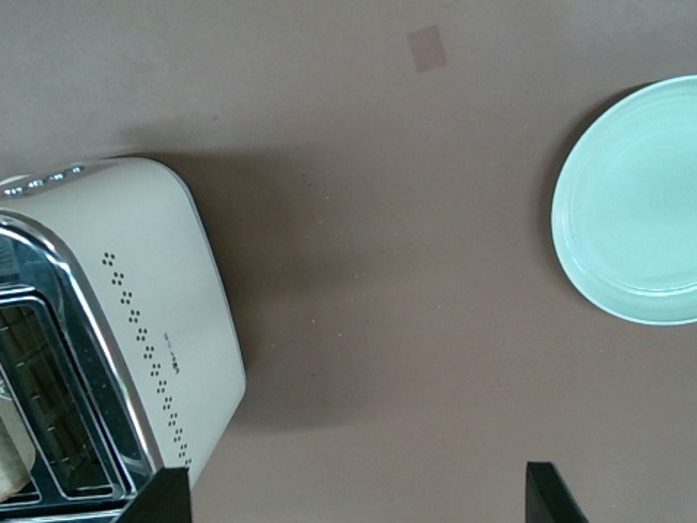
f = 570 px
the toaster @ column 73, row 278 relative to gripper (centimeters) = left by 17.0, then up by 4.1, then forward by 15.3
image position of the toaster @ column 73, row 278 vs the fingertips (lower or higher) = higher
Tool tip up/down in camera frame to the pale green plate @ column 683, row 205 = up
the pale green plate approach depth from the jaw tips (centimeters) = 29.4
